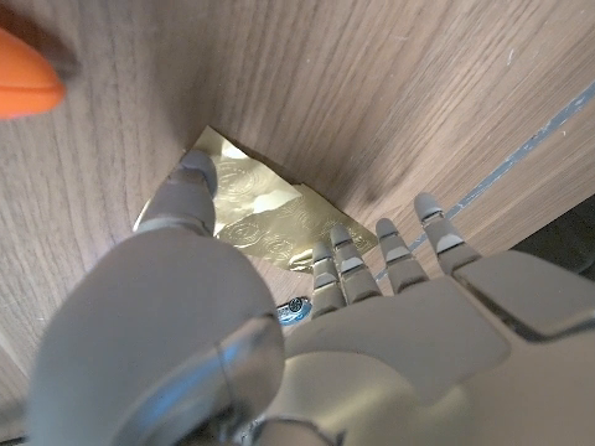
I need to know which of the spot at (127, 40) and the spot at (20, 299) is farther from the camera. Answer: spot at (20, 299)
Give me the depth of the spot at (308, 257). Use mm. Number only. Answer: 258
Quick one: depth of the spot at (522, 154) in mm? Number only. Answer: 226
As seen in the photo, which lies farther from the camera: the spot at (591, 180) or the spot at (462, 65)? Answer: spot at (591, 180)
